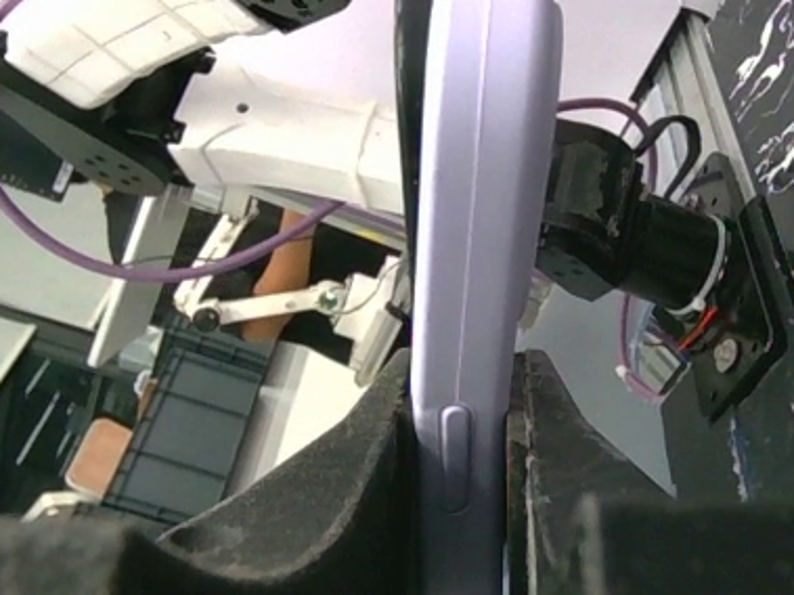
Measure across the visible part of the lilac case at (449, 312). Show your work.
Actual span ≈ 1.2 cm
Opposite edges: (411, 310), (520, 318)
Span in the image = √((520 - 411)² + (318 - 310)²) = 109 px
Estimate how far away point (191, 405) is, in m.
2.612
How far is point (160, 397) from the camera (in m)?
2.583
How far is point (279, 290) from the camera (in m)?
1.579
